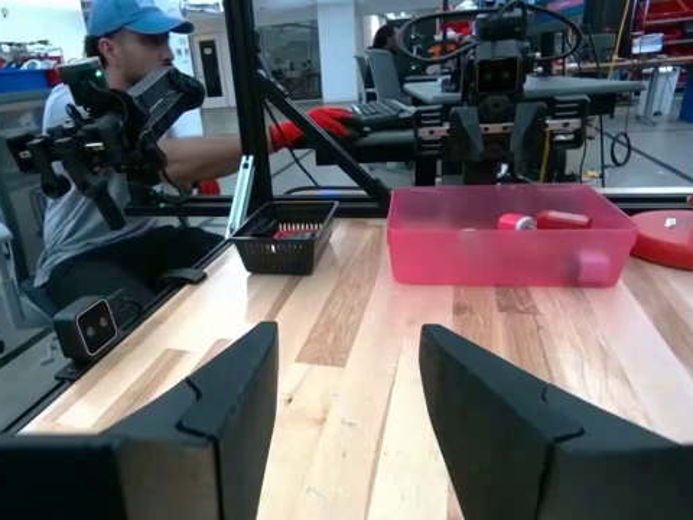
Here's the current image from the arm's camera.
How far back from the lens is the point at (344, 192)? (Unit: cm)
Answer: 84.7cm.
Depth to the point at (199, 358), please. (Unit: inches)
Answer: 16.5in.
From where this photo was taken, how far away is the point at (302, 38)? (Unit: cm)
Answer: 448.3cm.
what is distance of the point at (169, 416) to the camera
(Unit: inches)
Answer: 2.4in.
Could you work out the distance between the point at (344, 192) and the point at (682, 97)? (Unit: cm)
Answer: 528.8cm.
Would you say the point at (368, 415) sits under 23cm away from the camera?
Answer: No.
